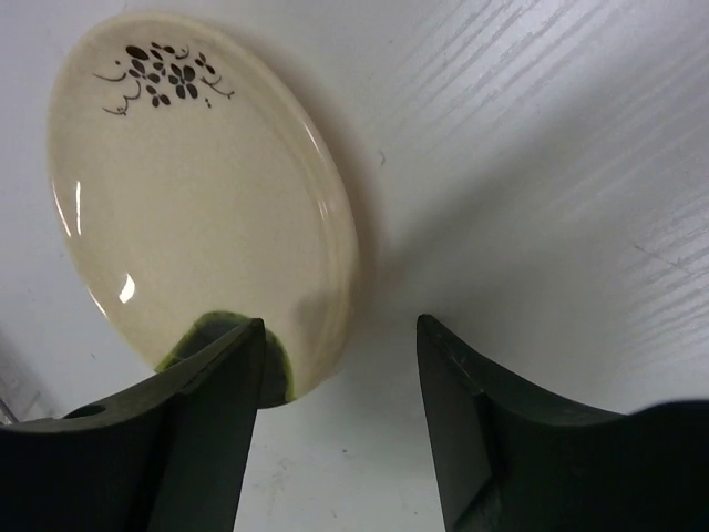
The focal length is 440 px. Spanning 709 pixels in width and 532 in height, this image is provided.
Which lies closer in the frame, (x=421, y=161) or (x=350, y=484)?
(x=421, y=161)

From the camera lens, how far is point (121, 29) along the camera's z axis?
0.144 metres

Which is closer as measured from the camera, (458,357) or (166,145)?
(458,357)

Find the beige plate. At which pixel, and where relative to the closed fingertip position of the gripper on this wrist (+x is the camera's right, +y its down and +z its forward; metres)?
(201, 212), offset (-0.056, -0.041, 0.022)

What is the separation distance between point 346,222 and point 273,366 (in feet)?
0.246

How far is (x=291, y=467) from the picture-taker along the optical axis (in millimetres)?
214

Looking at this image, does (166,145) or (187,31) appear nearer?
(187,31)

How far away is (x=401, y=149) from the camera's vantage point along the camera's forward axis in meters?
0.132

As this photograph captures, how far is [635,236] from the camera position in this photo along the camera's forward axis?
0.113m

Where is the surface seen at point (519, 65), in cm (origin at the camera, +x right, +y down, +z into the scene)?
(4.1, -5.1, 11.0)

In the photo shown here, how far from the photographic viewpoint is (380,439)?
0.591 ft

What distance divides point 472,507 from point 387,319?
81 mm

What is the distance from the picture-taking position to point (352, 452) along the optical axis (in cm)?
19.1

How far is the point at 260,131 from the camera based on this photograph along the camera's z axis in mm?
140

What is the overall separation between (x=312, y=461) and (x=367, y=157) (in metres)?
0.145

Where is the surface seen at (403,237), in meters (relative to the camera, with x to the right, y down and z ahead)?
(0.015, -0.010, 0.142)

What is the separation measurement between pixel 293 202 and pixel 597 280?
9.4 centimetres

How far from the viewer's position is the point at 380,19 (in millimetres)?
121
